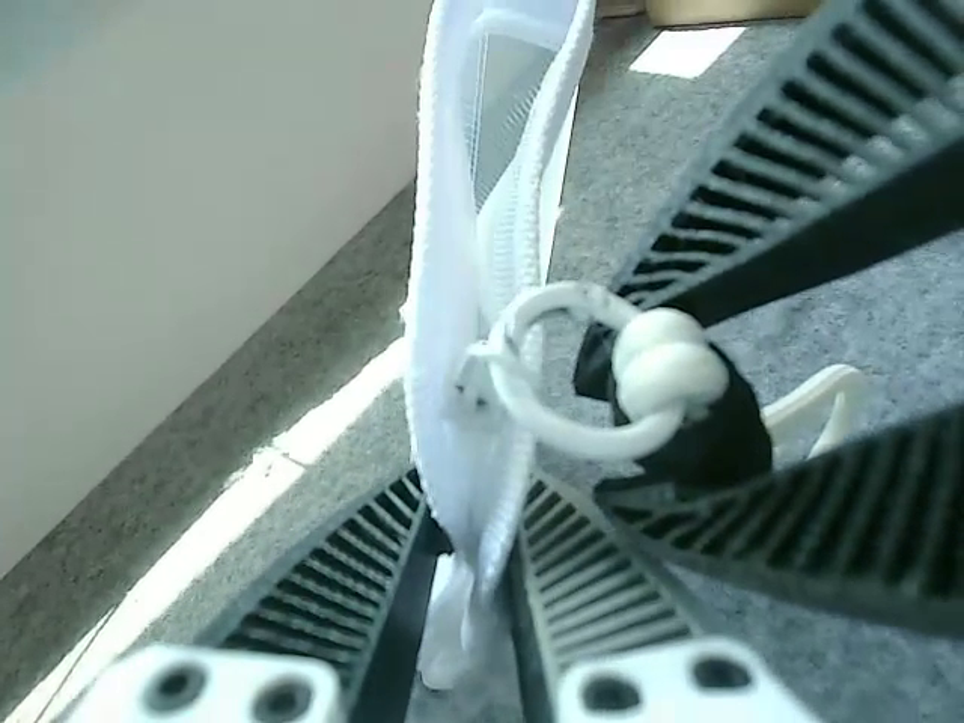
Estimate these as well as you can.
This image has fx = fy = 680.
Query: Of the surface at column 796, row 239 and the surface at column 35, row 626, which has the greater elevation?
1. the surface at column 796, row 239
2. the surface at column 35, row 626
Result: 1
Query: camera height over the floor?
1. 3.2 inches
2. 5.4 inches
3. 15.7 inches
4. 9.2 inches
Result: 4
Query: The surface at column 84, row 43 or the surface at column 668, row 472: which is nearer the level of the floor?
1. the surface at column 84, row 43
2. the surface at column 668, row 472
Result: 2
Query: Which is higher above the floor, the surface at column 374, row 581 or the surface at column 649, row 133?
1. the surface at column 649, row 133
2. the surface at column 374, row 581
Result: 2
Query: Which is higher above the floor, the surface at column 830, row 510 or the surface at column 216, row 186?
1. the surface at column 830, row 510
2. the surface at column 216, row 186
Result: 1
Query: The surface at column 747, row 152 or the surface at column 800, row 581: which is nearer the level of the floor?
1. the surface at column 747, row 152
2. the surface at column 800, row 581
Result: 2
